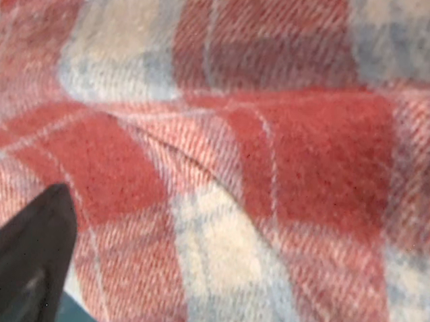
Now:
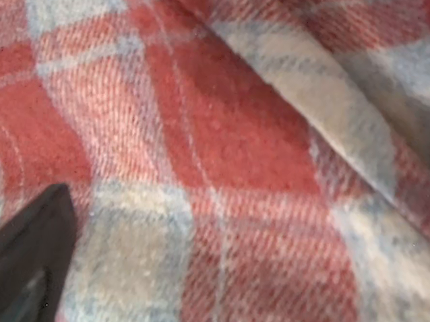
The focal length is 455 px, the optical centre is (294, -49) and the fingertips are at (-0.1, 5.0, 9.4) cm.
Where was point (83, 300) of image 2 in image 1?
[78, 62]
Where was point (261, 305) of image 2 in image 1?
[253, 23]
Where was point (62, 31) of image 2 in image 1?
out of view
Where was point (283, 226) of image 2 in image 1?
out of view
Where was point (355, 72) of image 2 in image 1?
out of view
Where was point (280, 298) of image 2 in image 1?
[271, 14]
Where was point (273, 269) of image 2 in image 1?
out of view
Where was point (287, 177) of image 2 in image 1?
out of view
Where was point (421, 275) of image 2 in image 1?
out of view
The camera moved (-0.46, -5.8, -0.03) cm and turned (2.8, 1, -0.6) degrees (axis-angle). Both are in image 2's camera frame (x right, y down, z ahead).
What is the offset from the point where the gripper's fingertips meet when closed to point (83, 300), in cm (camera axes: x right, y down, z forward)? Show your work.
Same point in image 1: (78, 62)
Lens distortion: small
Without the rotation = (78, 62) rotated by (-2.8, -1, 0.6) degrees = (64, 85)
Disparity in y = 85 - 300 = -215 px
Pixels from centre = 85 - (-49) = 134 px
Depth = (focal length · move down - pixels from centre · move ahead) / disparity = (455 · (-5.8) - 134 · (-0.03)) / (-215) = (-2639 - (-4.02)) / (-215) = -2634.98 / (-215) = 12.3 cm
Right of the camera ≈ -5.8 cm
Down from the camera ≈ 8.9 cm
From the fingertips = (right, down, depth) - fingertips = (-5.8, 8.9, 12.3) - (-0.1, 5.0, 9.4) = (-5.7, 3.9, 2.9) cm
Between the fingers? no
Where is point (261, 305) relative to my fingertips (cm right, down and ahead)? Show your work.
Same point in image 1: (253, 23)
Lens distortion: small
Without the rotation = (253, 23) rotated by (-2.8, -1, 0.6) degrees = (244, 46)
Disparity in y = 46 - 305 = -259 px
Pixels from centre = 46 - (-49) = 95 px
Depth = (focal length · move down - pixels from centre · move ahead) / disparity = (455 · (-5.8) - 95 · (-0.03)) / (-259) = (-2639 - (-2.85)) / (-259) = -2636.15 / (-259) = 10.2 cm
Right of the camera ≈ -0.8 cm
Down from the camera ≈ 7.5 cm
From the fingertips = (right, down, depth) - fingertips = (-0.8, 7.5, 10.2) - (-0.1, 5.0, 9.4) = (-0.7, 2.5, 0.8) cm
Between the fingers? no
